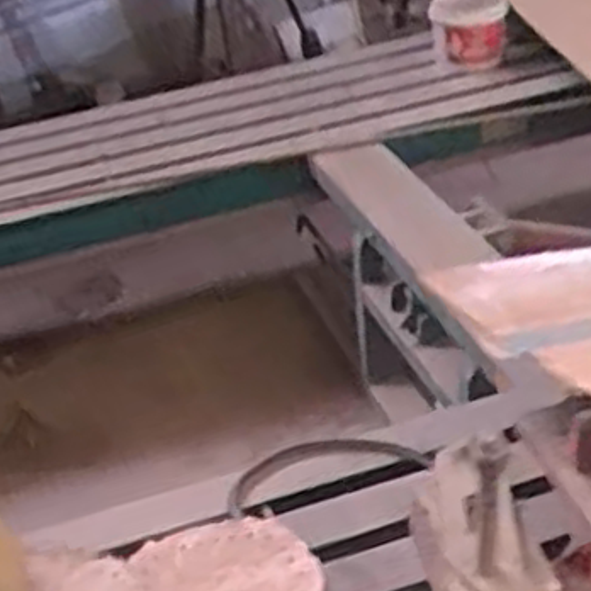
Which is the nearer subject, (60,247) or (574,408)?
(574,408)

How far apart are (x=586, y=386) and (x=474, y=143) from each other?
180.6 centimetres

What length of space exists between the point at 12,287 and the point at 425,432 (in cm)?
141.7

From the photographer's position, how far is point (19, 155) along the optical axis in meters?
2.860

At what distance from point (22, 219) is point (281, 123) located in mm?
798

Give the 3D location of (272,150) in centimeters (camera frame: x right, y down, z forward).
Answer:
(-6.0, -37.6, 290.7)

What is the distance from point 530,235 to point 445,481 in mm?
938

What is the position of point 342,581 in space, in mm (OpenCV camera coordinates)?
(61, 370, 1419)

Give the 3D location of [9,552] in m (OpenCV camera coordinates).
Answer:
(-0.353, 0.317, 1.347)

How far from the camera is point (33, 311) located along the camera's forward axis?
113.93 inches

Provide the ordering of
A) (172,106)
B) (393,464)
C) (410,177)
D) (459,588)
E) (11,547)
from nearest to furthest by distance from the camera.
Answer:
(459,588) < (11,547) < (393,464) < (410,177) < (172,106)

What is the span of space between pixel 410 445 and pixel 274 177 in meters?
1.156

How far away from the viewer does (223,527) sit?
1.511 m

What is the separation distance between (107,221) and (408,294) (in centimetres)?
70.7

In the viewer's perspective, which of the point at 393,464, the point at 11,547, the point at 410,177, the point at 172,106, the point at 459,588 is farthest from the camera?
the point at 172,106

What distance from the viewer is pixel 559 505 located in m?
1.508

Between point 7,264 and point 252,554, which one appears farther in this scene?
point 7,264

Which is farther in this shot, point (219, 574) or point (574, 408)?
point (219, 574)

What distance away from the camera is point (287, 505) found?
1581mm

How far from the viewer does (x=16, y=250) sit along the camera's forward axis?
2575 millimetres

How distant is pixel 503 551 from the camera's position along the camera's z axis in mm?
1218

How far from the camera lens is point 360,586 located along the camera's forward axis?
1.415 m

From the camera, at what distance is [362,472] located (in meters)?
1.624
